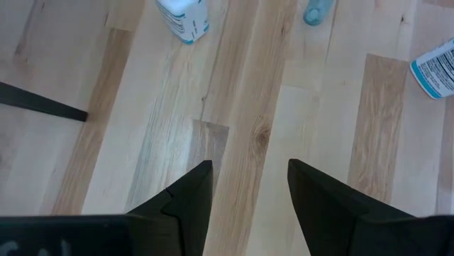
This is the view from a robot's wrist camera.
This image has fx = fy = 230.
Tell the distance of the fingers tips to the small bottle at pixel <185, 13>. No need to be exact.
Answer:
168 millimetres
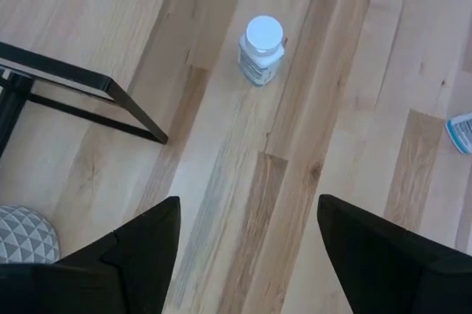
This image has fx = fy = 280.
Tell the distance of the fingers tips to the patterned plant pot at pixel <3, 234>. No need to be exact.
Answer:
277 millimetres
